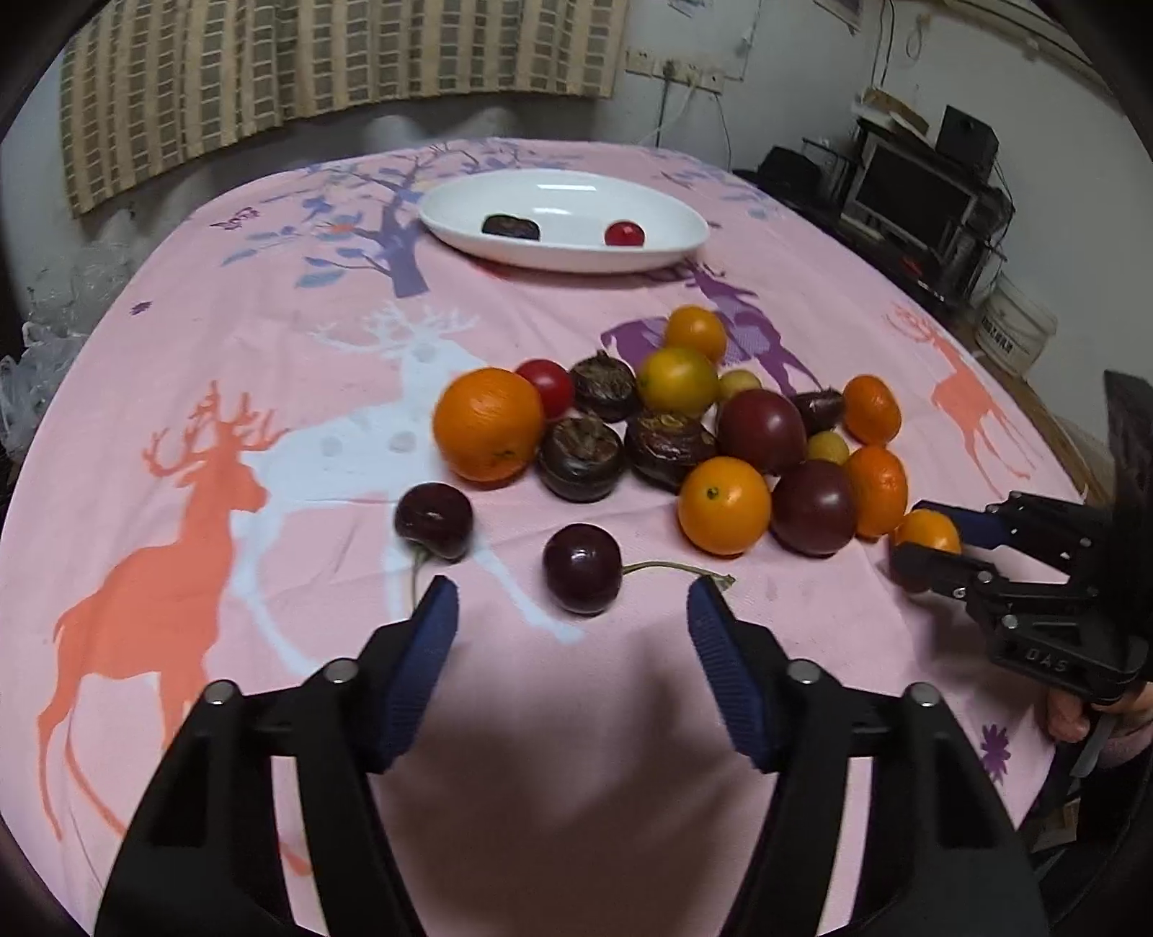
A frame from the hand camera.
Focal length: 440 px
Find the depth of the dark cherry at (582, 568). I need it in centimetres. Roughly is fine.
14 centimetres
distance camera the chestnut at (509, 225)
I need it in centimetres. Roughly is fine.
29 centimetres
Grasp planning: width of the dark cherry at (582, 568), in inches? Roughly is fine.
1 inch
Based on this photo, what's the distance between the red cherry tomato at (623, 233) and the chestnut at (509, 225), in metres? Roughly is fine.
0.09 metres
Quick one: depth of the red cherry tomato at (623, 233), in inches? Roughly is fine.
12 inches
